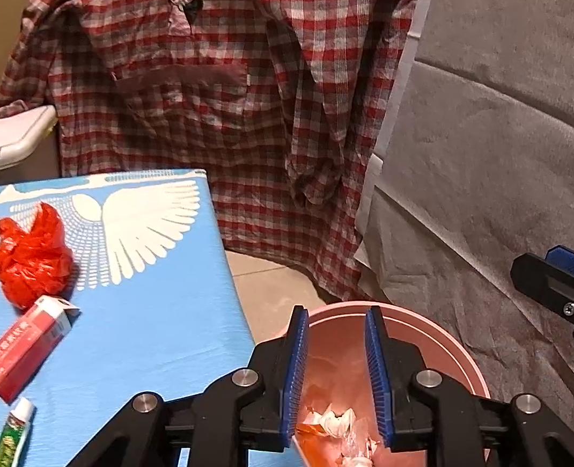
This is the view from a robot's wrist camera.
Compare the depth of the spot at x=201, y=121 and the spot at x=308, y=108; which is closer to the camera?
The spot at x=308, y=108.
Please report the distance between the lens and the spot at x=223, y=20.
49.0 centimetres.
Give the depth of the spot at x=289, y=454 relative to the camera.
19.0 centimetres.
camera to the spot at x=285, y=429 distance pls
6.5 centimetres.
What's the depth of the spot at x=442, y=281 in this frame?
37.5 centimetres.
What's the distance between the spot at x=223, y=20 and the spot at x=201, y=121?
19.8 centimetres.
